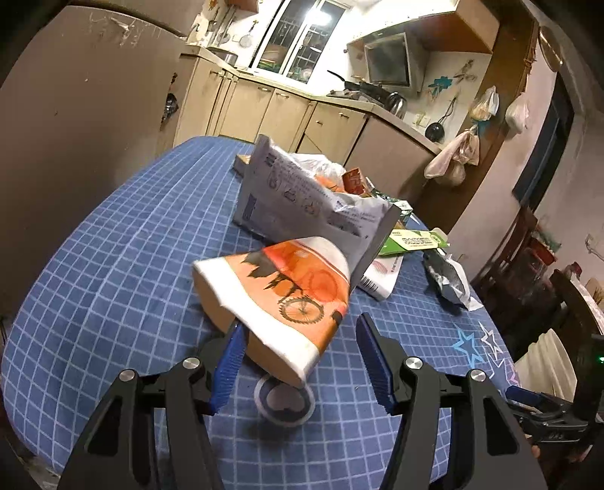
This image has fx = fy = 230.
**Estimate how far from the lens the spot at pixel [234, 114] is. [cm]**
206.5 centimeters

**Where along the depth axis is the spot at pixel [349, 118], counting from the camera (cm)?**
107.2 centimeters

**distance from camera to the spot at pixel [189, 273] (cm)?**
16.3 centimeters

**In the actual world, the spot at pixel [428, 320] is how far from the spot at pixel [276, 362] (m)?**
0.203 meters

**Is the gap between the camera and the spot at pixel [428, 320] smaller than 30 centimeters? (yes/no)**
Yes

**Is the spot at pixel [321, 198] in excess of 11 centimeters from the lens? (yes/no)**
Yes

